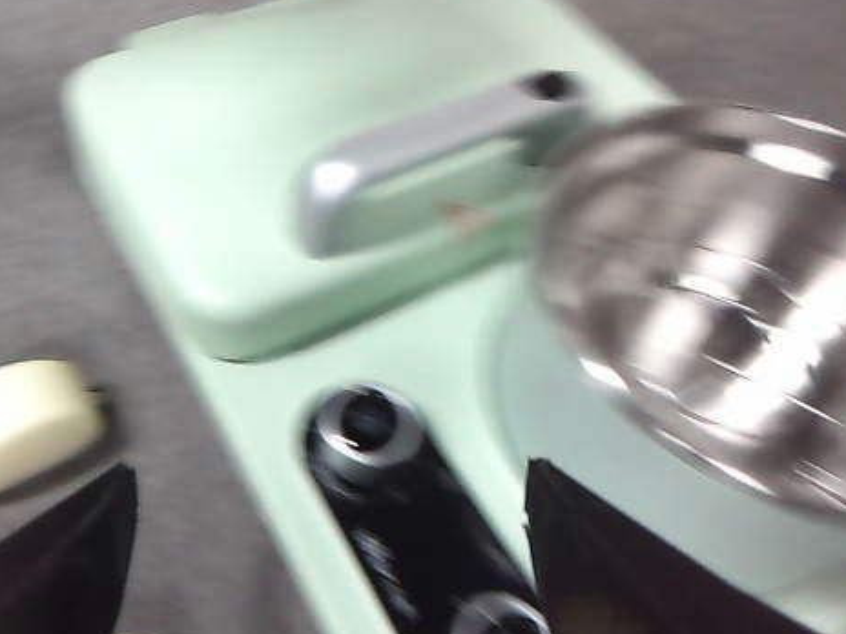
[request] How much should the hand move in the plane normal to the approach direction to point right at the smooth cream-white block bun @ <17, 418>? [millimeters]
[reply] Move 125 mm to the left and 94 mm down.
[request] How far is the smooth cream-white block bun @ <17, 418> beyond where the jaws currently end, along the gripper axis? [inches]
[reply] 7.3 in ahead.
